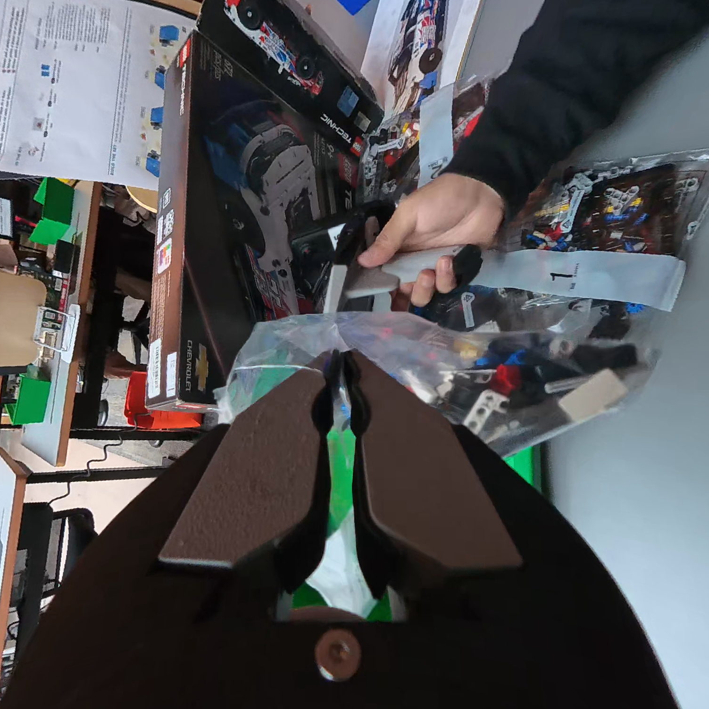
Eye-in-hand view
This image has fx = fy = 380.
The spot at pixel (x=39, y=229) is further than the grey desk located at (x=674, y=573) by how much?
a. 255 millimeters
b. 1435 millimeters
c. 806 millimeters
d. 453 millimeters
b.
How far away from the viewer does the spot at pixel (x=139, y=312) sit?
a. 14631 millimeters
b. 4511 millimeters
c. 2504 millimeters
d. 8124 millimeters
c.
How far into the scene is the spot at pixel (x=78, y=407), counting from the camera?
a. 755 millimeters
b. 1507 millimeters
b.
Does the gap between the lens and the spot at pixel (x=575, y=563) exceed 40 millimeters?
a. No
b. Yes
b.
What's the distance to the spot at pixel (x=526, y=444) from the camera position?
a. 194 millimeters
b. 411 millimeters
a.
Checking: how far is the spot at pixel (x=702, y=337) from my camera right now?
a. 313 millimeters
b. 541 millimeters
a.
